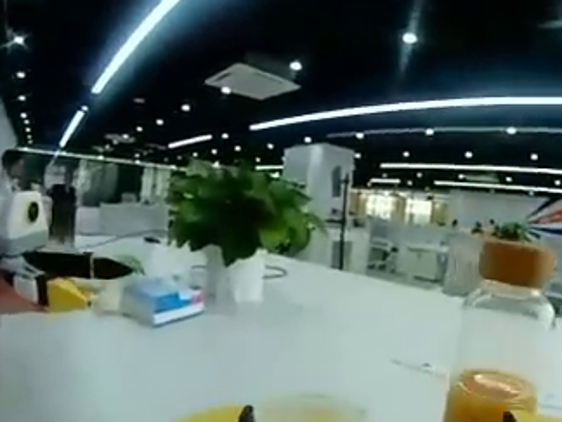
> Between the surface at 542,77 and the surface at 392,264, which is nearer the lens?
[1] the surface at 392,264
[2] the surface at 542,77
[2] the surface at 542,77
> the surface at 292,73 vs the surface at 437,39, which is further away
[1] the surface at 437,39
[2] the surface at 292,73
[2] the surface at 292,73
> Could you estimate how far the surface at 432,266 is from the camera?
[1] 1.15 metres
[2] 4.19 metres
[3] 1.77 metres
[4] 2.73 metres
[2] 4.19 metres
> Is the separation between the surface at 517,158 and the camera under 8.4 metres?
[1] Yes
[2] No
[1] Yes
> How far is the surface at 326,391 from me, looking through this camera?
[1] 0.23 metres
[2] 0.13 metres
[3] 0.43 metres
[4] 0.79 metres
[3] 0.43 metres
